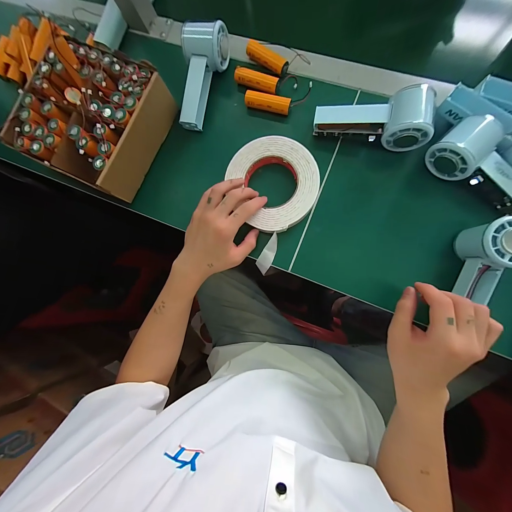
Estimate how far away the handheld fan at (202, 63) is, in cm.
36.2
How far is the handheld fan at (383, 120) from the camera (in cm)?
32.0
